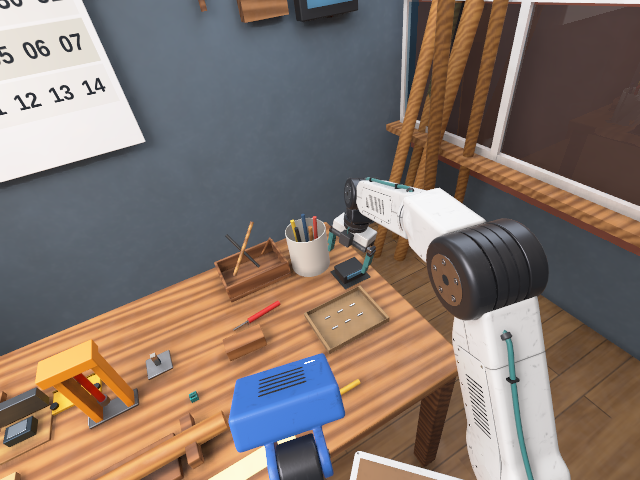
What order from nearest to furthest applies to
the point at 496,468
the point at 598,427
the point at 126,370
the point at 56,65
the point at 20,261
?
the point at 496,468 < the point at 126,370 < the point at 56,65 < the point at 598,427 < the point at 20,261

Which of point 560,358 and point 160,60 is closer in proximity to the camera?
point 160,60

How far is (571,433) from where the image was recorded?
4.987 ft

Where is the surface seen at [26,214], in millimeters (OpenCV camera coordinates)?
(-1416, -123, 1663)

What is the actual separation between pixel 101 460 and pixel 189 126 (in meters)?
1.481

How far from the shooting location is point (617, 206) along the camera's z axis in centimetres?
134.6

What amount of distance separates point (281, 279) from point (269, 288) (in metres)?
0.061

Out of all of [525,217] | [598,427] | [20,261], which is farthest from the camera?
[525,217]

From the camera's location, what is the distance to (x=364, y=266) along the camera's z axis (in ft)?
3.095

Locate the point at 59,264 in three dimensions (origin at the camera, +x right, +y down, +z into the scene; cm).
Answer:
(-140.2, 13.2, 185.4)

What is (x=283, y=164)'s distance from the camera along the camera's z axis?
2188 mm

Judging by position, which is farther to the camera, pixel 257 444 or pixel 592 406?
pixel 592 406

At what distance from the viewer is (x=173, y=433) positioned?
3.122ft

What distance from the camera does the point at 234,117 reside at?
1.893 metres

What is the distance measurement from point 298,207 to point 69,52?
1442 mm

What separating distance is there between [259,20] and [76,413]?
5.914 feet

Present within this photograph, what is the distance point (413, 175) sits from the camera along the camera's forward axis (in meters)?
2.323

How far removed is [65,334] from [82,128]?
0.888m

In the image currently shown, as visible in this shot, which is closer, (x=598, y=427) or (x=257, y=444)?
(x=257, y=444)

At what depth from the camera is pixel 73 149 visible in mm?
1556

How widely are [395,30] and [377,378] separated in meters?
2.000

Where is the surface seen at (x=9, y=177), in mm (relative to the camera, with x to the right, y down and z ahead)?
(-1350, -272, 1498)

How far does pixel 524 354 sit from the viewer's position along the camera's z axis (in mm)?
418
